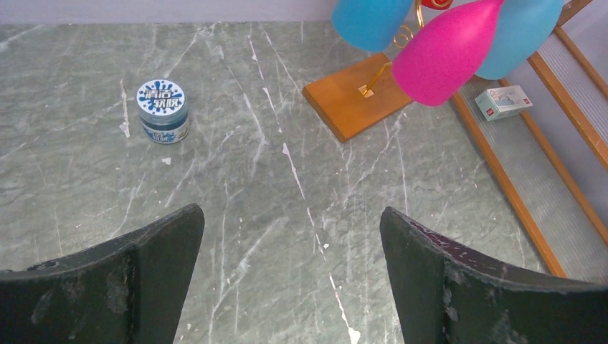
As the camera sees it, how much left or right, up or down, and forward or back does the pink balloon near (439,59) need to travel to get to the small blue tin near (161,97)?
left by 0.330 metres, then down by 0.022 metres, then forward by 0.074 metres
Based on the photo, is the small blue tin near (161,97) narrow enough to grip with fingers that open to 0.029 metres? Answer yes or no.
no
